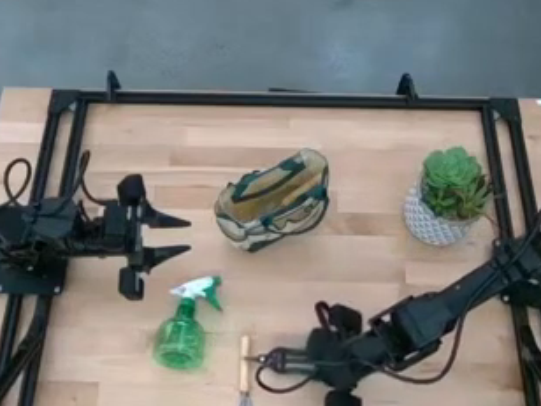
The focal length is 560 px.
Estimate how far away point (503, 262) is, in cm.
68.5
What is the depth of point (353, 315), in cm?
94.4
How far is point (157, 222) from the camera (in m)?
0.882
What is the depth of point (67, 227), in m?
0.773
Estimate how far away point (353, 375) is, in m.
0.756
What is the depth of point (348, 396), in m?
0.858
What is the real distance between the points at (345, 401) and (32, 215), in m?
0.532
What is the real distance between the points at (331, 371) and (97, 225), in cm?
40.5
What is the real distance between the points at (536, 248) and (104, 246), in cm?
58.8
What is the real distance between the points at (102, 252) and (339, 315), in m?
0.395
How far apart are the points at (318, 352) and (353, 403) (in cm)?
9.8
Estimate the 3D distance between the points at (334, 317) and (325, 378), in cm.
9.9
